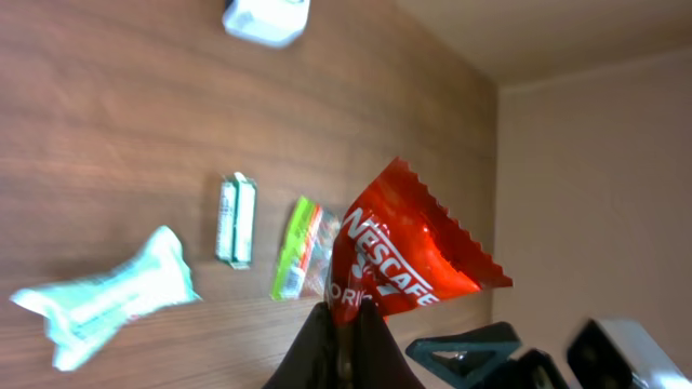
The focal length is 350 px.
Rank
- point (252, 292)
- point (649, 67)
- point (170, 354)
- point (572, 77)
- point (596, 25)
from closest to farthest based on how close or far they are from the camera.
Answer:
1. point (170, 354)
2. point (252, 292)
3. point (596, 25)
4. point (649, 67)
5. point (572, 77)

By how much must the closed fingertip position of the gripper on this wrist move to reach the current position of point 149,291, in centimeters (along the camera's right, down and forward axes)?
(-17.8, 5.3, 21.9)

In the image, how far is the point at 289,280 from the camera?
0.457 metres

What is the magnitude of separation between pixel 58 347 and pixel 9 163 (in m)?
0.161

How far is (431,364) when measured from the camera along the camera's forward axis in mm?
248

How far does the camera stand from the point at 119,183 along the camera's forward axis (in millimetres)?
336

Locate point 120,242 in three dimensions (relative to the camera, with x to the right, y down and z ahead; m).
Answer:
(-0.219, 0.046, 0.336)

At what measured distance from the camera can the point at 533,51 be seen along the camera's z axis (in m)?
0.793

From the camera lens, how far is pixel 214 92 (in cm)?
40.5

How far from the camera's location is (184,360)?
378 mm

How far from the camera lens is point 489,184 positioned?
942 mm

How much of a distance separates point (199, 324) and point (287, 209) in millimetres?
174

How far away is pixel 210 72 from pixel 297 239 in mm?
228

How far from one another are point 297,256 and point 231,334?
4.75 inches

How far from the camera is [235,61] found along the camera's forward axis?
423mm

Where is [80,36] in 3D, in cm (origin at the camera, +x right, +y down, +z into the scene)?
(-24.3, -14.5, 31.6)

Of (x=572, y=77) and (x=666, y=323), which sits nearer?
(x=666, y=323)

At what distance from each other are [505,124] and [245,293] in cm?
85.3

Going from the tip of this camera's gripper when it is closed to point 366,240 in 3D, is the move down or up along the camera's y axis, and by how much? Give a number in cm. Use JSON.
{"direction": "up", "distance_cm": 2.1}

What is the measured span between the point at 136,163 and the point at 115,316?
144 millimetres

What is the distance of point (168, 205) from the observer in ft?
1.207

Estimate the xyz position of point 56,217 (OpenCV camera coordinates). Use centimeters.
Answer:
(-25.3, 2.0, 30.2)

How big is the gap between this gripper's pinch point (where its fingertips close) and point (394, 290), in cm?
1.6

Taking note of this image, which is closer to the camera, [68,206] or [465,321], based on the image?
[68,206]

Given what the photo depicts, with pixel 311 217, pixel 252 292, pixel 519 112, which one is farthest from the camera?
pixel 519 112

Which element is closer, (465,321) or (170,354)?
(170,354)

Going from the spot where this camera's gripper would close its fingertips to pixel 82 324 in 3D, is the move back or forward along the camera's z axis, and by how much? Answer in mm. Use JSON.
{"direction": "forward", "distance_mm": 184}
